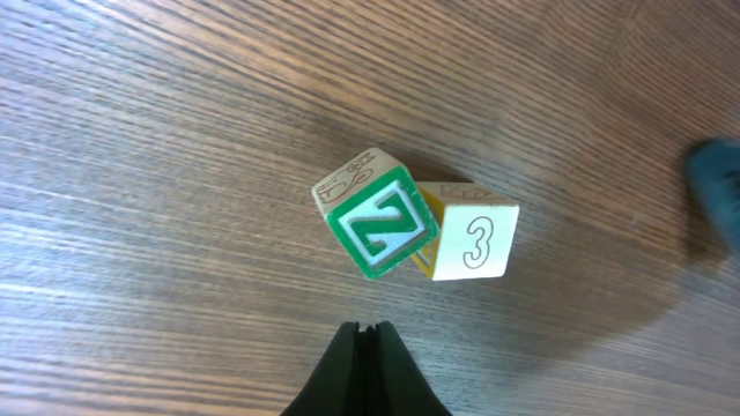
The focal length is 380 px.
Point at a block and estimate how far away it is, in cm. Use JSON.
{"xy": [374, 208], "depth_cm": 11.8}
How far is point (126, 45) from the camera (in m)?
0.112
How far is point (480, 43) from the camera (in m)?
0.140
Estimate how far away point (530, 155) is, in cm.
16.2
